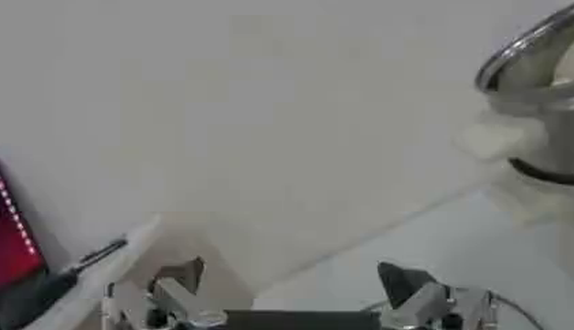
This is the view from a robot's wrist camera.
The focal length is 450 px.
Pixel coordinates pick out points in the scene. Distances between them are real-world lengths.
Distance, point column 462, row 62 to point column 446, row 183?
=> Roughly 18.8cm in a straight line.
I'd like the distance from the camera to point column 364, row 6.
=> That's 65.0cm.
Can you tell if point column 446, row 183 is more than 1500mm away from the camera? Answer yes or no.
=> no
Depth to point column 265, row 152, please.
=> Maybe 73.2cm.
